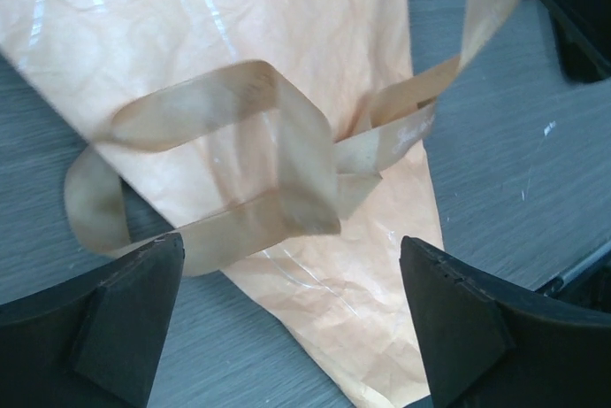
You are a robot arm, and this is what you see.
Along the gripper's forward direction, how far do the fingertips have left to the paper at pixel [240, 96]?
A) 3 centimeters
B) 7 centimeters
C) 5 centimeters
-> B
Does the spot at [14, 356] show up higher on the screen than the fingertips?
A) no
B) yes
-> A
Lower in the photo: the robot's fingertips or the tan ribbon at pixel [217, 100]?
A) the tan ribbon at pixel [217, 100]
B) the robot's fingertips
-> B
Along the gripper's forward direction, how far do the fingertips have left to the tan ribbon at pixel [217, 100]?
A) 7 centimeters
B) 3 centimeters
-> A
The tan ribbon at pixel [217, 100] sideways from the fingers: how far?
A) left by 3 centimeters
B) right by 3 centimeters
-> A
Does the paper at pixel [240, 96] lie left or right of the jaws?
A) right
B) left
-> B
